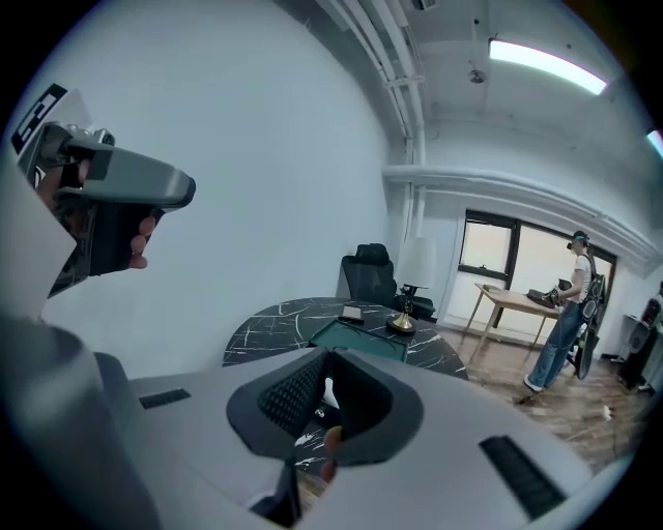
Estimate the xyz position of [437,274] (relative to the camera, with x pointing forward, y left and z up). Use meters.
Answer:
(2.052, -1.580, -0.120)

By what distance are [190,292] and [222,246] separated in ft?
0.71

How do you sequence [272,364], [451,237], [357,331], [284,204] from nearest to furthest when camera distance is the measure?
[272,364], [357,331], [284,204], [451,237]

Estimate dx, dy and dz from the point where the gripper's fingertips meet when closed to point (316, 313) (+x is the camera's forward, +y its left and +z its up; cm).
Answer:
(57.7, 6.2, -15.7)

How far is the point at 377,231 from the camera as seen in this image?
6.540 feet

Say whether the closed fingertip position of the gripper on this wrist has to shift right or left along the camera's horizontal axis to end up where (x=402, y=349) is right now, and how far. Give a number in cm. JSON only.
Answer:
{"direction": "right", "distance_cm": 19.9}

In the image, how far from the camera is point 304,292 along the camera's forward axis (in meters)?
1.02

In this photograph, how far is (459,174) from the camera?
4.350 feet

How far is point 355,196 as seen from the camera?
1.35m

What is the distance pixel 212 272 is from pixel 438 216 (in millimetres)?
2615

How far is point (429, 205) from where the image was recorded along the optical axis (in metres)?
2.01

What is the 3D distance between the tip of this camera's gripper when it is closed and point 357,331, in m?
0.38

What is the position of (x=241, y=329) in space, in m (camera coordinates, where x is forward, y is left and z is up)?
(0.473, 0.312, -0.219)

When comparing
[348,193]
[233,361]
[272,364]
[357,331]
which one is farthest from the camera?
[348,193]

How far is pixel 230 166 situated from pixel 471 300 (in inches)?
121.97

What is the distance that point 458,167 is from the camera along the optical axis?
1301mm

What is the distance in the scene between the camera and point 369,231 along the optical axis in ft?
5.73

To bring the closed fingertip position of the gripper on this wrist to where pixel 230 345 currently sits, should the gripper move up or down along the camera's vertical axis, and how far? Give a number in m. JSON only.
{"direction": "down", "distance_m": 0.182}

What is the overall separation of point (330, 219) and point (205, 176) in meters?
0.83

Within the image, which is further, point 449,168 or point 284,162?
point 449,168

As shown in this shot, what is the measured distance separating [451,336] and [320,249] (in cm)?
230.0

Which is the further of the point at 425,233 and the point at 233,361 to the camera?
the point at 425,233

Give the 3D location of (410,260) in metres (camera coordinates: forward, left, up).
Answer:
(0.521, -0.284, 0.023)

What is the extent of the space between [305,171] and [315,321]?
81.5 centimetres

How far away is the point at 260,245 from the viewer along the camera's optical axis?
69.4 centimetres

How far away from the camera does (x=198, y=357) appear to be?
1.571ft

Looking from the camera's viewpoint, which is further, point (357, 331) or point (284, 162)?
point (284, 162)
